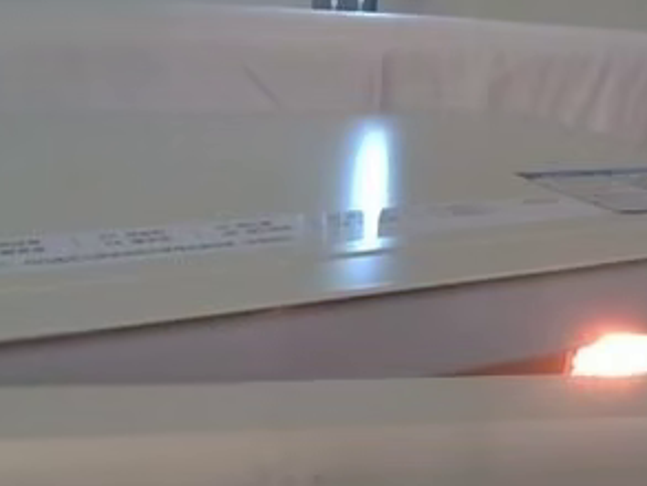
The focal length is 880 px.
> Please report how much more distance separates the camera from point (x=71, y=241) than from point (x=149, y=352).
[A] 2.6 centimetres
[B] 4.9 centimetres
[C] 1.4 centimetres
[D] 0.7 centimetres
[B] 4.9 centimetres
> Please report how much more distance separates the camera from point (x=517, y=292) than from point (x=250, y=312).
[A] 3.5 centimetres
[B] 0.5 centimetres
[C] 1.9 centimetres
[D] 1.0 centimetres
[A] 3.5 centimetres
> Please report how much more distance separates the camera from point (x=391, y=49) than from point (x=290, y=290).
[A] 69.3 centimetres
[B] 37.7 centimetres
[B] 37.7 centimetres
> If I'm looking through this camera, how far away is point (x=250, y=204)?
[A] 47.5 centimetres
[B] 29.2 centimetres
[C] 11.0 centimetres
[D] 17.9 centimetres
[B] 29.2 centimetres
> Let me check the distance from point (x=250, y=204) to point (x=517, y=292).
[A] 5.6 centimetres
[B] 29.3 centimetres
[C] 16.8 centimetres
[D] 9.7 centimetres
[D] 9.7 centimetres
